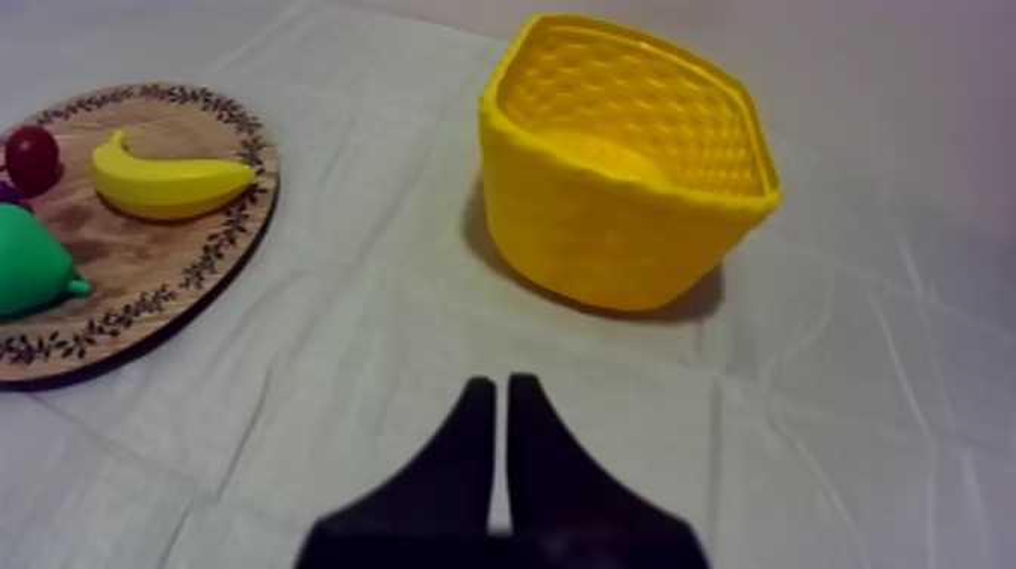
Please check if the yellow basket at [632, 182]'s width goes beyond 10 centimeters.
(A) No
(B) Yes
(B) Yes
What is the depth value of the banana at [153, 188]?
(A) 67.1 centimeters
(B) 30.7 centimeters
(B) 30.7 centimeters
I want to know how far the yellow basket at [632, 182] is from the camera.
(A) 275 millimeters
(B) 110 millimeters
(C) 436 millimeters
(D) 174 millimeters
(A) 275 millimeters
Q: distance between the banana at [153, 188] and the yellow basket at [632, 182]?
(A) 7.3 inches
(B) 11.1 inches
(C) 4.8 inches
(B) 11.1 inches
